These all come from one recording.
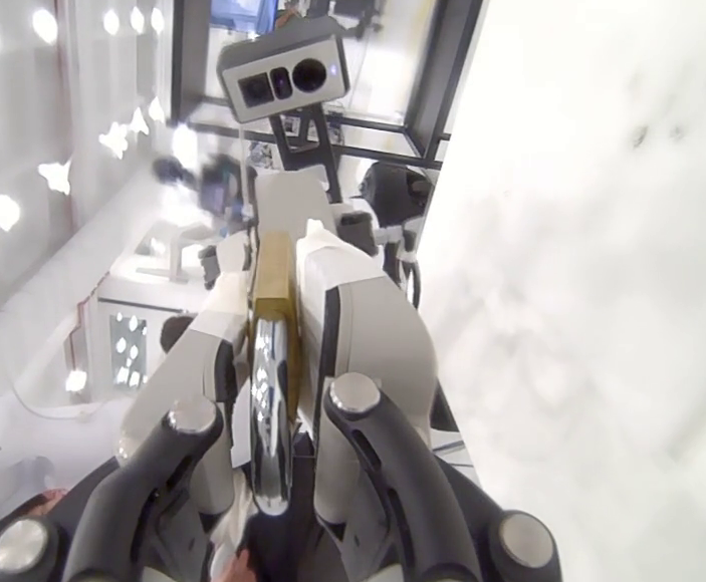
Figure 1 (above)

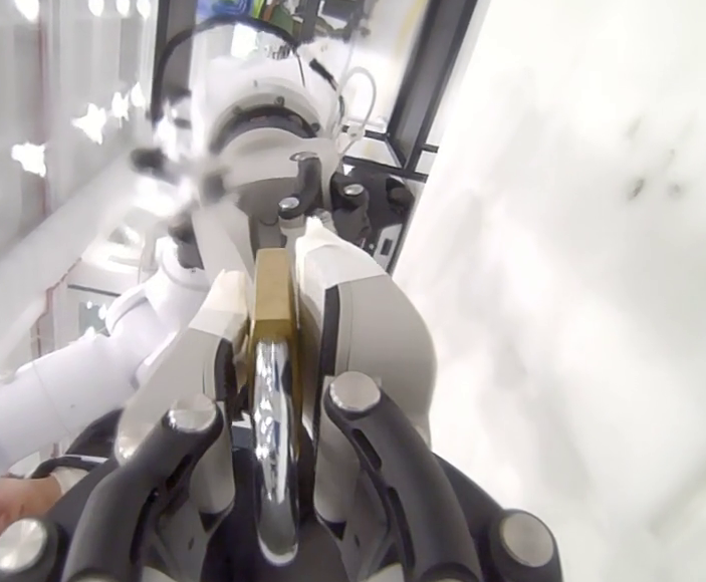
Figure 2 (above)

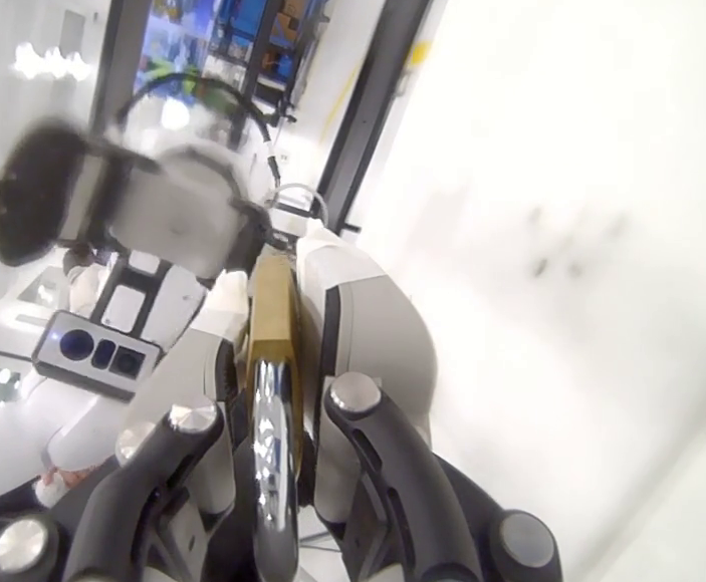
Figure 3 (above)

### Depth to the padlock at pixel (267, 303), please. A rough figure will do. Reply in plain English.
Looking through the camera, the padlock at pixel (267, 303) is about 11cm away.

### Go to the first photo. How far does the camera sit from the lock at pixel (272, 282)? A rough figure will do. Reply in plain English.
Along the camera's viewing axis, the lock at pixel (272, 282) is 11cm out.

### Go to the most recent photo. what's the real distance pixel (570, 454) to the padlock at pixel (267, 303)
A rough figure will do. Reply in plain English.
A string stretched from pixel (570, 454) to the padlock at pixel (267, 303) would measure 18cm.

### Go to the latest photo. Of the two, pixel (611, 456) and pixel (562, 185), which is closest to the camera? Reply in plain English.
In the comparison between pixel (611, 456) and pixel (562, 185), the closer to the camera is pixel (611, 456).

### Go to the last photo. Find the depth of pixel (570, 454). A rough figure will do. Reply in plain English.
The camera sees pixel (570, 454) at a depth of 22cm.

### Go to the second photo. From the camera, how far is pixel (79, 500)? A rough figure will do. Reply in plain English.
The camera depth at pixel (79, 500) is 7cm.

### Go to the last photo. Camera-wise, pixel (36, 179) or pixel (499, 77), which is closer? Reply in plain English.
In the depth comparison of pixel (36, 179) and pixel (499, 77), the closer one is pixel (36, 179).

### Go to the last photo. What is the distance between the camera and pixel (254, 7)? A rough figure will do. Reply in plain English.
The camera is separated from pixel (254, 7) by 401cm.

